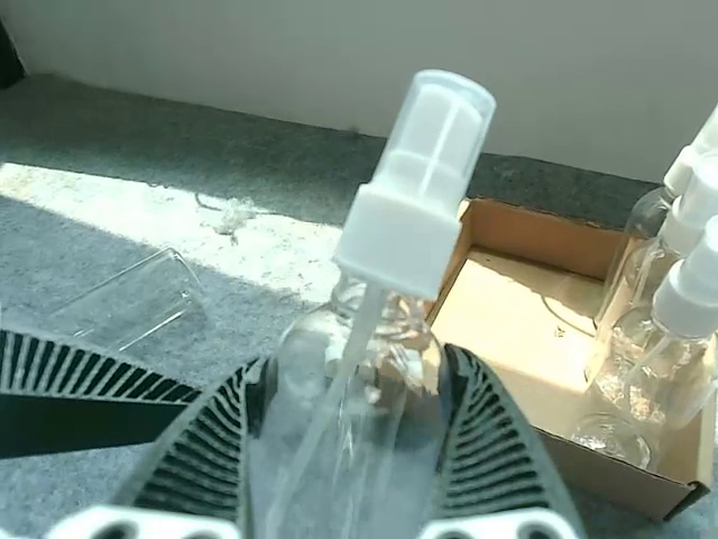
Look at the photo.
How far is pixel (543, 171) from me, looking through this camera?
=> Measured from the camera, pixel (543, 171) is 43.7 cm away.
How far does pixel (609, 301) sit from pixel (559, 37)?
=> As the crow flies, pixel (559, 37) to pixel (609, 301) is 20.8 cm.
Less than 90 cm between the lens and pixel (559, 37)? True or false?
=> true
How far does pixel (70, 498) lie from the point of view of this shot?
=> The estimated depth of pixel (70, 498) from the camera is 25.4 cm.
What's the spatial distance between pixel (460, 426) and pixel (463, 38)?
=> Straight-line distance, pixel (460, 426) to pixel (463, 38): 38.0 cm.
